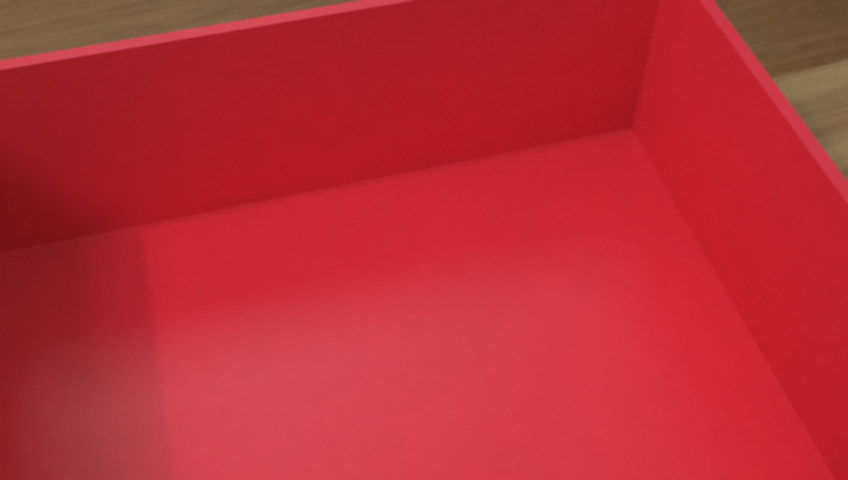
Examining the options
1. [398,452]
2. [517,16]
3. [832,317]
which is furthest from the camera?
[517,16]

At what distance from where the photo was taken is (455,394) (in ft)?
1.044

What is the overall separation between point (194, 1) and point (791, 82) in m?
1.506

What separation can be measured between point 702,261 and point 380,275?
4.41 inches

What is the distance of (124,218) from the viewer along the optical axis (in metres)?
0.358

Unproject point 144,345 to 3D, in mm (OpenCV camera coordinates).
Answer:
(-91, 34, 330)

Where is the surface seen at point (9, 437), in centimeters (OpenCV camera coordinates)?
(-12.6, 6.0, 30.8)

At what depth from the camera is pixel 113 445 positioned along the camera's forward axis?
1.005 ft

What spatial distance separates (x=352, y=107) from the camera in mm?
347

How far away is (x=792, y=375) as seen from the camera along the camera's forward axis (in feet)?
1.023

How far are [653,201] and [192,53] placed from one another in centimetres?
17.1

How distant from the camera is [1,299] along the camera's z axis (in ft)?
1.120

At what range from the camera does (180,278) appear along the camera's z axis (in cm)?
34.7

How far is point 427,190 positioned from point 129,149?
0.350ft

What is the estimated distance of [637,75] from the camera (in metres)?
0.373

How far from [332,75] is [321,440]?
118 millimetres

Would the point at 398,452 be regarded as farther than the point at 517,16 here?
No

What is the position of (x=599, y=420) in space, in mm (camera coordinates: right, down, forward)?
(54, 56, 312)

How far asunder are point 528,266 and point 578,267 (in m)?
0.017

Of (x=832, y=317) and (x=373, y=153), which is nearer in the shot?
(x=832, y=317)

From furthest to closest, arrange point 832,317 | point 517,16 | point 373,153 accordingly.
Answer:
point 373,153
point 517,16
point 832,317

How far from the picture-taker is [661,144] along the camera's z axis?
0.371 m
